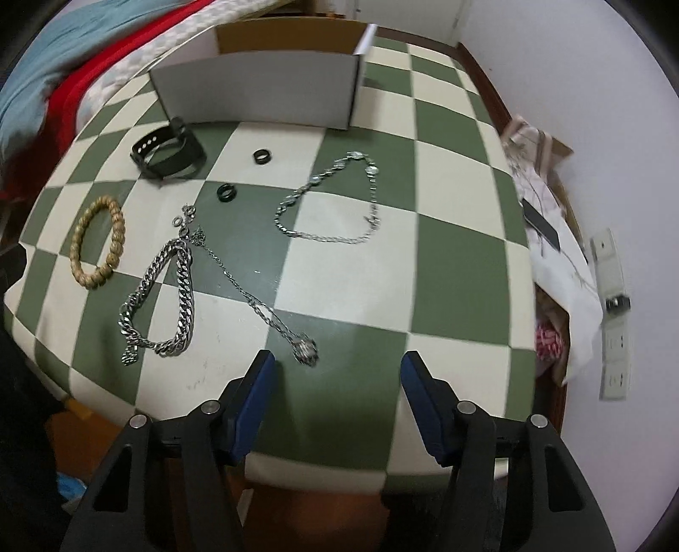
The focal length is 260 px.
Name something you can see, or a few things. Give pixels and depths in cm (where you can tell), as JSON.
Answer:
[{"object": "black wristband", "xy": [167, 148], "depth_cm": 17.3}, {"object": "heavy silver chain", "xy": [163, 297]}, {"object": "thin necklace", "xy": [250, 293]}]

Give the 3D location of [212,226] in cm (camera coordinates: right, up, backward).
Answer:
(-8.1, 4.0, -15.3)

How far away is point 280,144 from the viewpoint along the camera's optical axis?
17.7 cm

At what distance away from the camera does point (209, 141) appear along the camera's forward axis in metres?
0.176

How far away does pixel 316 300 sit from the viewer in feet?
0.473

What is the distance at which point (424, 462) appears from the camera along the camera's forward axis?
0.395 feet

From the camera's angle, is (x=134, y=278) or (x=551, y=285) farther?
(x=551, y=285)

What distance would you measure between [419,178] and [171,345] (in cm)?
20.2

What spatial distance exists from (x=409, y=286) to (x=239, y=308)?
9.8 cm

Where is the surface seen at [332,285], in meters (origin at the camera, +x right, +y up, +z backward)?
(-0.003, 0.002, -0.147)

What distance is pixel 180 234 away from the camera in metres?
0.148

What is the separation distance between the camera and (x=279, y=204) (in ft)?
0.527

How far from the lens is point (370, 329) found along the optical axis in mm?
142

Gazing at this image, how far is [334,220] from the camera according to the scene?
0.524 feet

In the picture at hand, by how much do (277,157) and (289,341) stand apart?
132 mm

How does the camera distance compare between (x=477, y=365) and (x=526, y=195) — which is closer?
(x=477, y=365)

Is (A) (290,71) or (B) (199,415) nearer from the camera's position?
(B) (199,415)

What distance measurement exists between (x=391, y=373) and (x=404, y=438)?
0.039 meters
